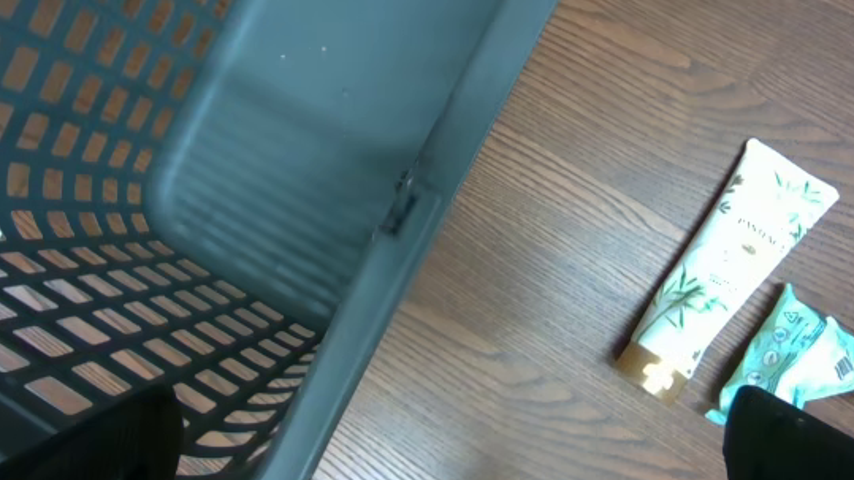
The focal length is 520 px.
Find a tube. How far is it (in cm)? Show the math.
Location: (777, 200)
Edges: (651, 392), (794, 166)
Size in pixels = sqrt((794 - 651)^2 + (392 - 166)^2) = 267 px
True size ≈ 21.1 cm
Depth = focal length * true size / size in pixels = 520 * 21.1 / 267 = 41.1 cm
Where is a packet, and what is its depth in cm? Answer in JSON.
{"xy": [808, 360], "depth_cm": 36.6}
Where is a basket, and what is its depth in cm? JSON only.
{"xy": [219, 103], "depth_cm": 46.4}
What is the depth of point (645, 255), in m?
0.42
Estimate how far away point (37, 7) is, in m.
0.29
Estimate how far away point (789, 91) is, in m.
0.41
